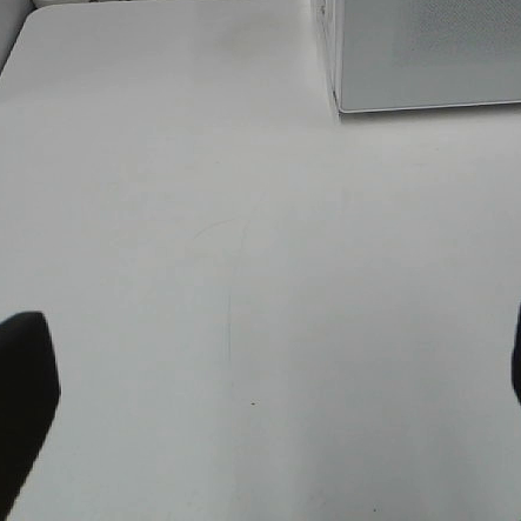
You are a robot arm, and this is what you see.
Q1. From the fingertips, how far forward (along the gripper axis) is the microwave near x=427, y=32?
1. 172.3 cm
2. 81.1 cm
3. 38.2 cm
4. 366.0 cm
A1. 3.

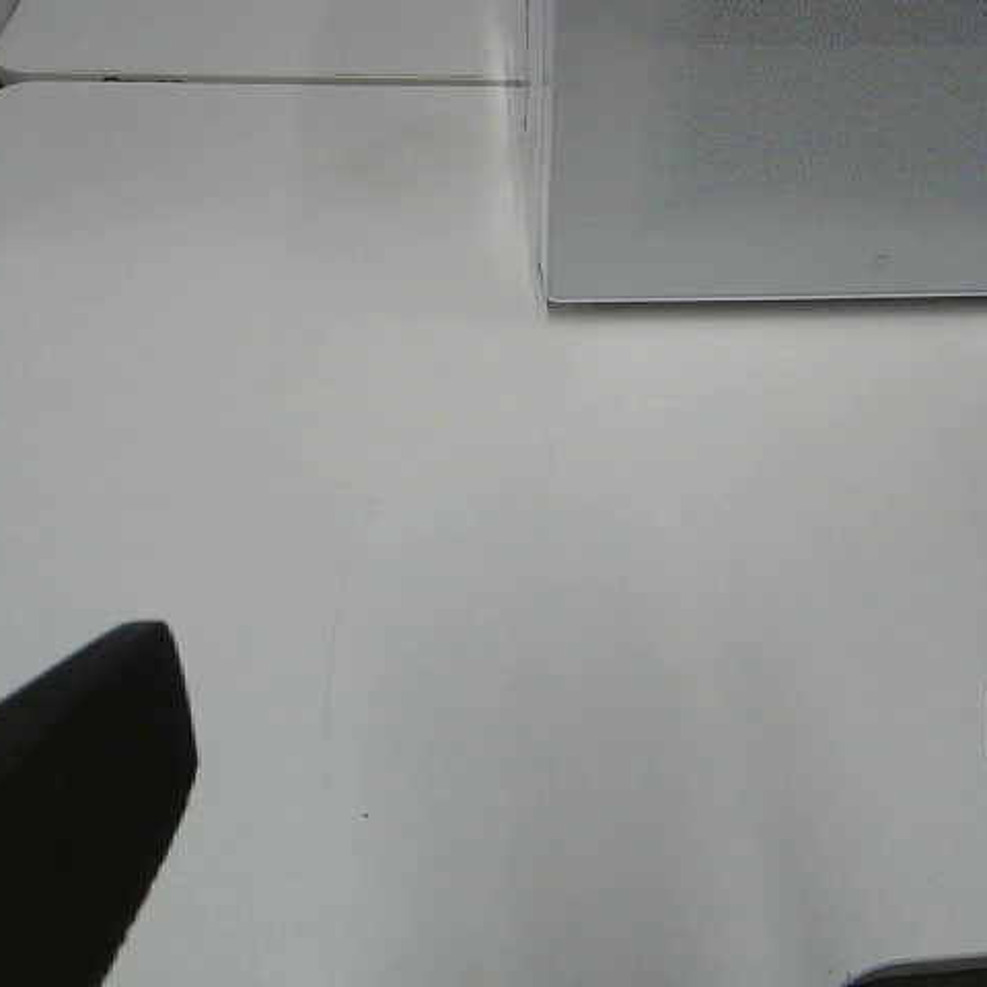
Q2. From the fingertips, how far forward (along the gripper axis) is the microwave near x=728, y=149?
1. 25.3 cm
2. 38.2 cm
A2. 2.

